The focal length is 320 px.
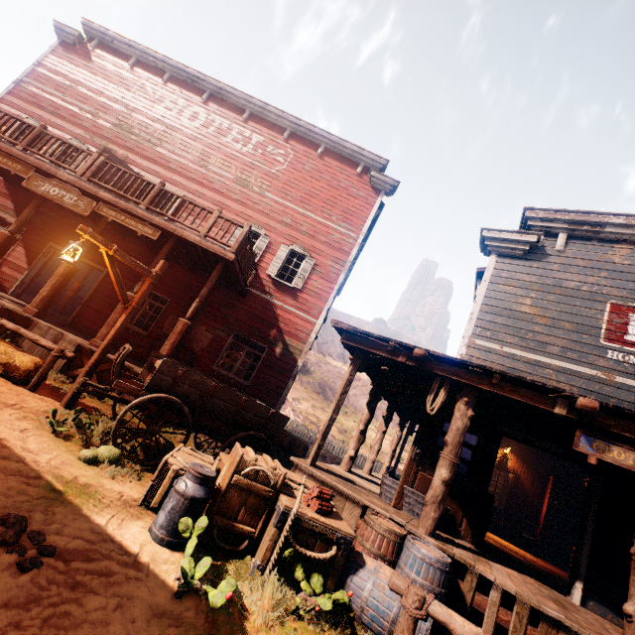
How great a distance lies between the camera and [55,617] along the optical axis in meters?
2.06

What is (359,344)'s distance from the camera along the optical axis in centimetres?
639

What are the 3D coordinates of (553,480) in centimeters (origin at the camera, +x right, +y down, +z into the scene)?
(854, 591, 1150)

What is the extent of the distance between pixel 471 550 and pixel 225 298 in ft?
32.9

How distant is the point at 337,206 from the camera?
43.9 feet

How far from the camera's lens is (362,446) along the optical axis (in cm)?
2841

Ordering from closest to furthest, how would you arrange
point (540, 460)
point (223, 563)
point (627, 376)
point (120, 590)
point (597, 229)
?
point (120, 590) → point (223, 563) → point (627, 376) → point (597, 229) → point (540, 460)

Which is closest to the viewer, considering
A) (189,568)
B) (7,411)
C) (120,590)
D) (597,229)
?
(120,590)

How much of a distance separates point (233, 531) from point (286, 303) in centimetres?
888

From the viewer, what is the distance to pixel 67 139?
42.4ft

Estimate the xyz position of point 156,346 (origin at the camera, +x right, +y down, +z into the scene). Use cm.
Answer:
(-503, 91, 990)

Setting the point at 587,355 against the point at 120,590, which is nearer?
the point at 120,590

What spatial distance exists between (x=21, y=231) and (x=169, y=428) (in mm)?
10186

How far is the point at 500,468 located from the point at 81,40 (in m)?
25.7

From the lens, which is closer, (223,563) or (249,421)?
(223,563)

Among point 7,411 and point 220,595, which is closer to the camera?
point 220,595

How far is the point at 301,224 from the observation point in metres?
13.0

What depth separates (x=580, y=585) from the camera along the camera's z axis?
518 cm

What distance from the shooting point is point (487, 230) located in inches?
333

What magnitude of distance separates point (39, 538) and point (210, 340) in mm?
9003

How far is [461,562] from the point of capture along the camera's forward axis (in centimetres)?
444

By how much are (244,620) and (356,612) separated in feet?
4.63

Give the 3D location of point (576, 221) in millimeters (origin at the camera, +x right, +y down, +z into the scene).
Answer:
(6343, -2341, 7762)
